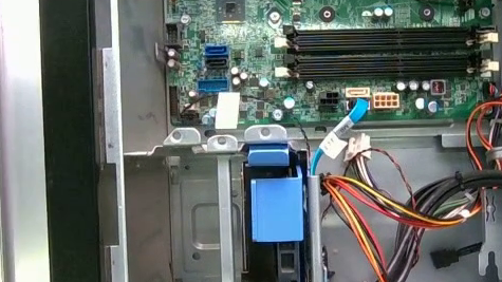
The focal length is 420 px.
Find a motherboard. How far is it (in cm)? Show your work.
Position in the image: (297, 11)
Endpoints: (165, 12), (491, 12)
Size in pixels = 491 - 165 = 326 px
True size ≈ 24.6 cm
Depth = focal length · true size / size in pixels = 420 · 24.6 / 326 = 31.7 cm
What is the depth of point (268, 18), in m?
0.31
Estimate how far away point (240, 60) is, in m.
0.31
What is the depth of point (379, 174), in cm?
32.6
